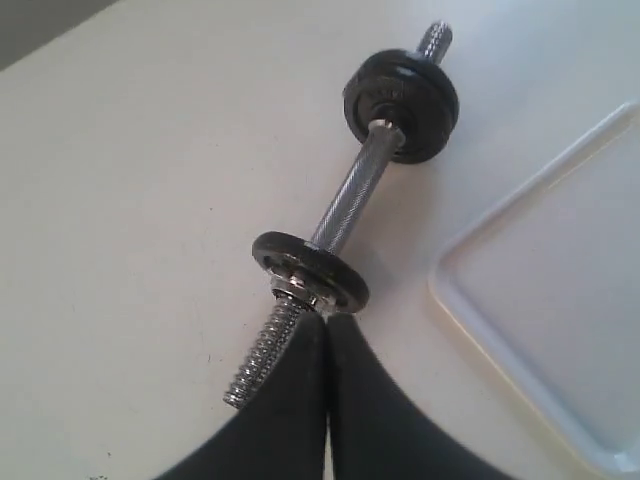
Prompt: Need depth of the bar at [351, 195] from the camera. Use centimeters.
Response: around 36.9cm

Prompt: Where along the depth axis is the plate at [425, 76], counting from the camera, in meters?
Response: around 0.368m

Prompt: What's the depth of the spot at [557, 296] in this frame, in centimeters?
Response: around 37.3cm

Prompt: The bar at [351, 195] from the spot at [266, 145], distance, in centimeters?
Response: around 13.7cm

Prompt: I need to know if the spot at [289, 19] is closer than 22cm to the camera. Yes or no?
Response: no

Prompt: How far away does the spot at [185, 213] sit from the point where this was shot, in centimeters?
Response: around 45.0cm

